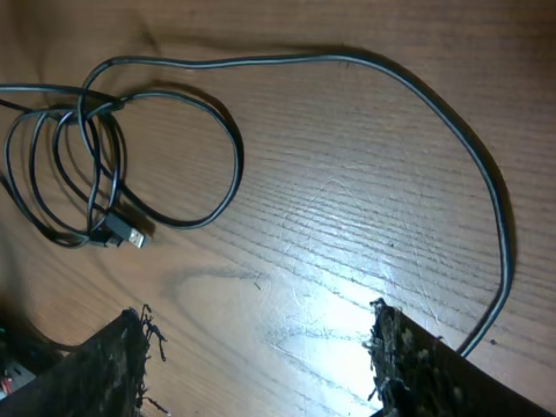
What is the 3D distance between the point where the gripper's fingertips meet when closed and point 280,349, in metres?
0.182

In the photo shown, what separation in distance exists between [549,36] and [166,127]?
0.218 m

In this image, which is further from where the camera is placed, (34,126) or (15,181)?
(15,181)

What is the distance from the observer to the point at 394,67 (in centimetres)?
19.2

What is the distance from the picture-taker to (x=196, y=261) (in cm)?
28.1

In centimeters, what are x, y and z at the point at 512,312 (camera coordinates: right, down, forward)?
(11.7, 5.2, 19.5)

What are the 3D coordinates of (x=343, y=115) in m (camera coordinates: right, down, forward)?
(0.035, -0.051, 0.208)

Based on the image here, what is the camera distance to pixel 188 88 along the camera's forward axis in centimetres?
24.8

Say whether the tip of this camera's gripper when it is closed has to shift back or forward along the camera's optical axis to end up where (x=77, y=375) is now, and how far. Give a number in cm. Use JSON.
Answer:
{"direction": "back", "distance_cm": 3.4}

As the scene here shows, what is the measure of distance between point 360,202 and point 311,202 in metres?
0.030

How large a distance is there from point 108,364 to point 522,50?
0.197 metres

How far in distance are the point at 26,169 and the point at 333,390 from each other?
343 millimetres

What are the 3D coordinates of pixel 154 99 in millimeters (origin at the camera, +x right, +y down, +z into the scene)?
(-89, -78, 263)

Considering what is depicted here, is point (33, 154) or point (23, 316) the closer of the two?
point (33, 154)

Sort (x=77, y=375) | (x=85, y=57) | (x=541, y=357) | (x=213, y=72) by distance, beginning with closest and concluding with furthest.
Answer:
1. (x=77, y=375)
2. (x=541, y=357)
3. (x=213, y=72)
4. (x=85, y=57)

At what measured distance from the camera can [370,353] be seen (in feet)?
0.769

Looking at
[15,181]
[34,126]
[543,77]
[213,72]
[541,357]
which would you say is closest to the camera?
[543,77]

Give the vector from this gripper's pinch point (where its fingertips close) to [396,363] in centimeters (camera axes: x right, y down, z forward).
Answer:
(3.2, -0.2, -1.3)

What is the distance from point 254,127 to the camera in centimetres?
23.4

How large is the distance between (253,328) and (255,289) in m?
0.032

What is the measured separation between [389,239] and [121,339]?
0.167 metres

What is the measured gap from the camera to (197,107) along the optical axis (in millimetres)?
243

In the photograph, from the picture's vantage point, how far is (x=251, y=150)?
0.780ft

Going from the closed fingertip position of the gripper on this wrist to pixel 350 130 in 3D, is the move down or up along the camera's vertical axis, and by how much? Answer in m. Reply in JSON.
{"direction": "up", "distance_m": 0.077}

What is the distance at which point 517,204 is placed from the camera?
0.603 ft

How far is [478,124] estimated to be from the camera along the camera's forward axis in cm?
18.3
